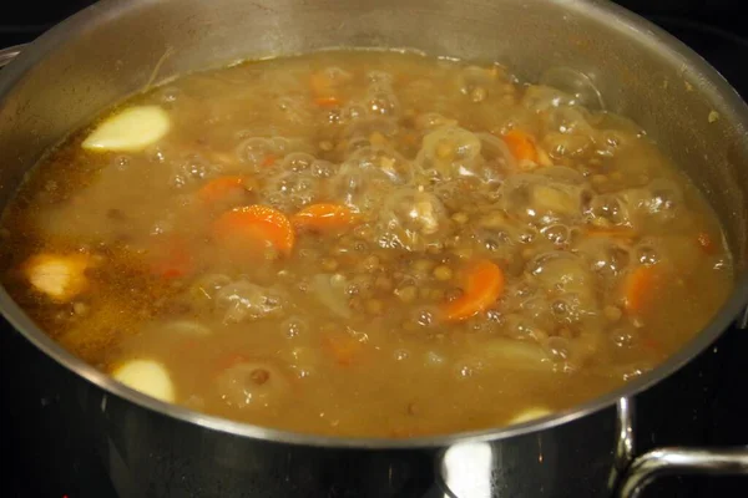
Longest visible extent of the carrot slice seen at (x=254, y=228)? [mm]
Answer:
27 millimeters
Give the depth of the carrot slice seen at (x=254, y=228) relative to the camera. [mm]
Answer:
520 millimeters
